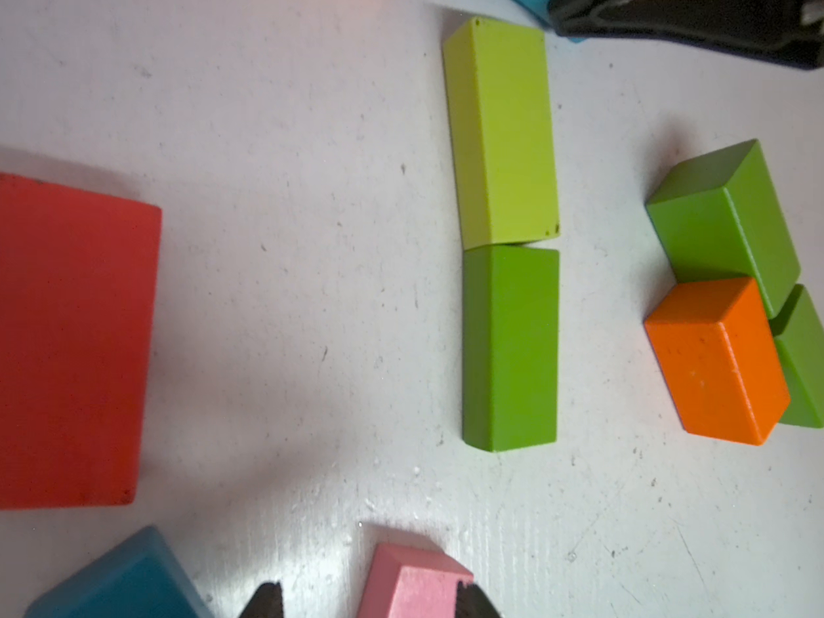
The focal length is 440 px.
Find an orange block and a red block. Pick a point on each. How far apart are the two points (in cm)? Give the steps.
Orange block: pixel (710, 336), depth ≈ 16.7 cm
Red block: pixel (63, 338), depth ≈ 9.0 cm
Gap across the image ≈ 19.3 cm
Depth gap = 16.7 - 9.0 = 7.7 cm
Total distance = √(gap across the image² + depth gap²) = √(19.3² + 7.7²) = 20.8 cm
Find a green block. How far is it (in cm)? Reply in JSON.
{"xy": [714, 210], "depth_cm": 16.5}
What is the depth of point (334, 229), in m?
0.126
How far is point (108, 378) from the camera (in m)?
0.094
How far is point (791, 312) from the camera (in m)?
0.183
